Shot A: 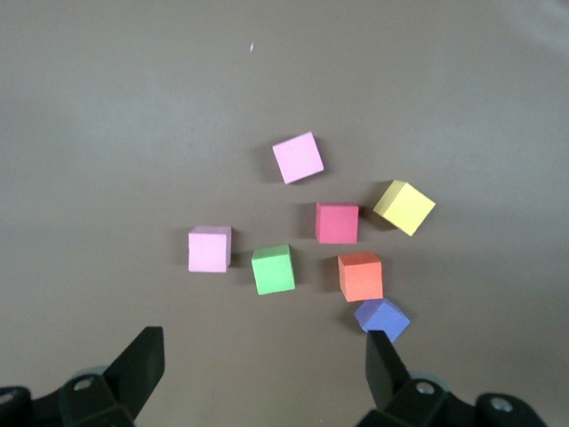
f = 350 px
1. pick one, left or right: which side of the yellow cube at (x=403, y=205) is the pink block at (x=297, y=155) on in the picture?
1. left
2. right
1
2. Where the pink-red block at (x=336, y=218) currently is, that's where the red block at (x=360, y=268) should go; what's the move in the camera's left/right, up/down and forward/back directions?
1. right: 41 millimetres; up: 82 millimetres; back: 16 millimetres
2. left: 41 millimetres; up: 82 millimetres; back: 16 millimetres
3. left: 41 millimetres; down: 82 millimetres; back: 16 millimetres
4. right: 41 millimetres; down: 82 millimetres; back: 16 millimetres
2
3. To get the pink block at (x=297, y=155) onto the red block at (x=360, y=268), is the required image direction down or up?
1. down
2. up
1
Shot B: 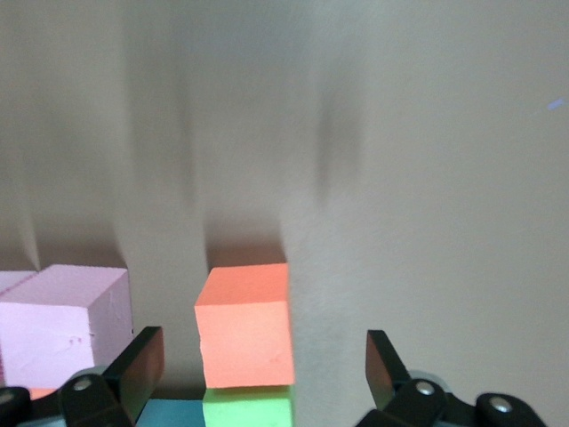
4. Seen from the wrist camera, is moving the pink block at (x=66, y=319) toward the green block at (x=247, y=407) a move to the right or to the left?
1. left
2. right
2
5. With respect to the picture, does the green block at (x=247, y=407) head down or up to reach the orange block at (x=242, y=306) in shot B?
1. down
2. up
2
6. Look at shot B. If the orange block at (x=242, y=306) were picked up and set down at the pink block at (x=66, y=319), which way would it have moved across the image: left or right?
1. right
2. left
2
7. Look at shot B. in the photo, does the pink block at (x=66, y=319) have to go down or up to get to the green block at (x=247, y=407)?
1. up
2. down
2
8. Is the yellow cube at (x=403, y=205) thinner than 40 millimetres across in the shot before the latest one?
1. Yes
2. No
2
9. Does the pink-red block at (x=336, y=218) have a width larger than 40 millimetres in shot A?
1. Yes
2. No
1
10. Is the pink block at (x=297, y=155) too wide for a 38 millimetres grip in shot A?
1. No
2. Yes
2
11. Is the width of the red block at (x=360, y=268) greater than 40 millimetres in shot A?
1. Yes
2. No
1
